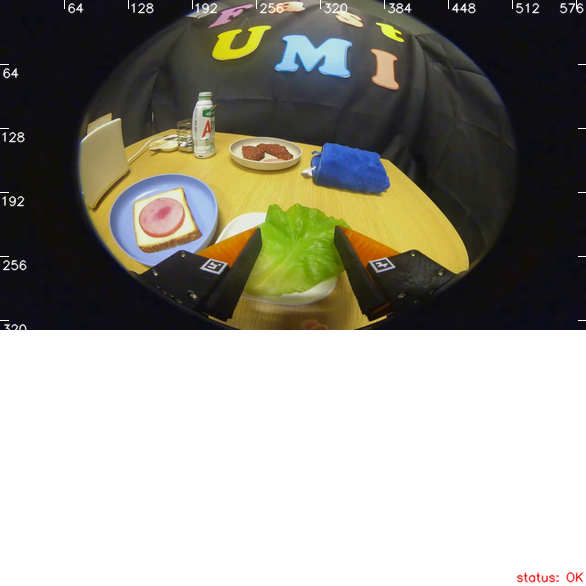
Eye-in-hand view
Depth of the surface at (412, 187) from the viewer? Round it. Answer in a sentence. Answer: Along the camera's viewing axis, the surface at (412, 187) is 37 cm out.
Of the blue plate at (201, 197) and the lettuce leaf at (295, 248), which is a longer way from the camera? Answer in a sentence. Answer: Of the blue plate at (201, 197) and the lettuce leaf at (295, 248), the more remote from the camera is the blue plate.
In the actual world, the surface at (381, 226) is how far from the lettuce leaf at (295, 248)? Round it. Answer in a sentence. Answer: The vector from the surface at (381, 226) to the lettuce leaf at (295, 248) has a length of 19 cm.
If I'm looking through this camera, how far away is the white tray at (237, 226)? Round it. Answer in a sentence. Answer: By my estimate, the white tray at (237, 226) is 19 cm from the camera.
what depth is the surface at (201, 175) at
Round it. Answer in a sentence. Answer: The estimated depth of the surface at (201, 175) from the camera is 31 cm.
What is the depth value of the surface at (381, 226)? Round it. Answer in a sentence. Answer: The surface at (381, 226) has a depth from the camera of 24 cm.
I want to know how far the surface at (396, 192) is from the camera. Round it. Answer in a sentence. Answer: The surface at (396, 192) has a depth from the camera of 34 cm.
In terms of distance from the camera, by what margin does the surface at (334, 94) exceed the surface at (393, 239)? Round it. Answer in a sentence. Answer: Relative to the surface at (393, 239), the surface at (334, 94) is further back by 40 cm.
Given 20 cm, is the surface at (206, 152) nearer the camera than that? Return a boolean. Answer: False
